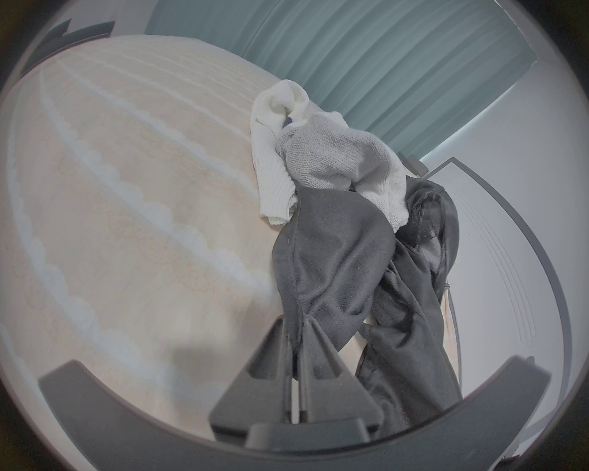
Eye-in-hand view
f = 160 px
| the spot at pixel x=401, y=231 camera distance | 18.5 cm. |
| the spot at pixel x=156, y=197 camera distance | 9.1 cm. |
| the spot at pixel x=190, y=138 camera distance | 13.3 cm. |
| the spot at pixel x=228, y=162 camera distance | 14.8 cm. |
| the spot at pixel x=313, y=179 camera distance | 14.6 cm. |
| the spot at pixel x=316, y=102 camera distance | 102.9 cm. |
